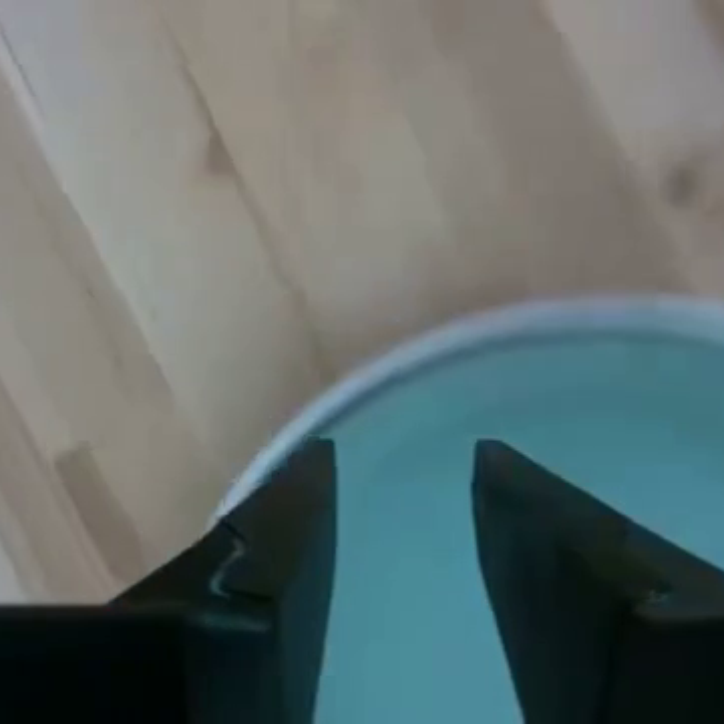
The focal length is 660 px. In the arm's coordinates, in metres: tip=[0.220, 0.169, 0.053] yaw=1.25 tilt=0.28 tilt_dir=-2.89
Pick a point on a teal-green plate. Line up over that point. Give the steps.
Teal-green plate: at (690, 483)
Spot straight below the gripper: (440, 413)
Error right in the picture: about 0.061 m
Error up in the picture: about -0.018 m
Picture right, in the arm's axes = (cos(yaw), sin(yaw)) = (cos(1.25), sin(1.25)) = (0.315, 0.949)
Picture up, in the arm's axes = (-sin(yaw), cos(yaw)) = (-0.949, 0.315)
Move = error right * picture right + error up * picture up = 0.061 * (0.315, 0.949) + (-0.018) * (-0.949, 0.315) = (0.036, 0.052) m
Target = tip + move = (0.220, 0.169) + (0.036, 0.052) = (0.256, 0.221) m
Distance to move = sqrt(0.036^2 + 0.052^2) = 0.063 m
Lined up to begin with (within 0.02 m)? 0.063 >= 0.02, so no
